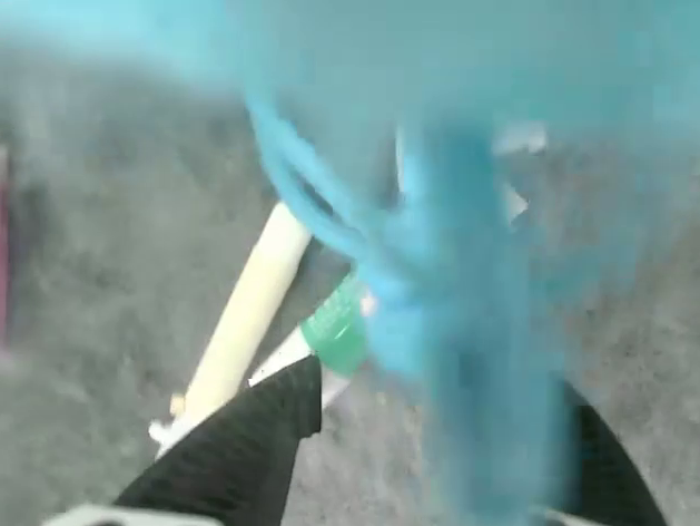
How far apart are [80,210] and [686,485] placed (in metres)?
0.190

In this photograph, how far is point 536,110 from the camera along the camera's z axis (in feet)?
0.345

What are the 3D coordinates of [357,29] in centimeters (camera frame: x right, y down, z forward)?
(0.2, -4.6, 10.0)

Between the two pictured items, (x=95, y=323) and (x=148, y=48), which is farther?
(x=95, y=323)

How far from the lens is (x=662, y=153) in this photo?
0.115 m

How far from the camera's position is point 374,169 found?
0.110 meters

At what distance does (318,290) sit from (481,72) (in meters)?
0.065

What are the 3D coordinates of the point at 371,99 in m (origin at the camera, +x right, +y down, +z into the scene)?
(0.004, -0.034, 0.105)

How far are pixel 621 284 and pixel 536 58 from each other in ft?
0.207

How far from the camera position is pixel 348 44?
10.1cm

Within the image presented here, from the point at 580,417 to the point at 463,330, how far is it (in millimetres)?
29

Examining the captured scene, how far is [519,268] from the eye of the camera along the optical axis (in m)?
0.115

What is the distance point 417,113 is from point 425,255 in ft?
0.099

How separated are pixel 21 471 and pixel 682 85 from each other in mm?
213

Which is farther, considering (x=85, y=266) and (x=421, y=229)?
(x=85, y=266)

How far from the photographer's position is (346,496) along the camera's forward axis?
0.159 metres

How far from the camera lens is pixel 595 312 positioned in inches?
5.18

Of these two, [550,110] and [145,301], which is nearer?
[550,110]

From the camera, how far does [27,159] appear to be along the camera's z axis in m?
0.122

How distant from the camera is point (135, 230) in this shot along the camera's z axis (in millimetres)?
128

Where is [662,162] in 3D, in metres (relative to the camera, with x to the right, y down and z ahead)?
(0.073, -0.023, 0.116)
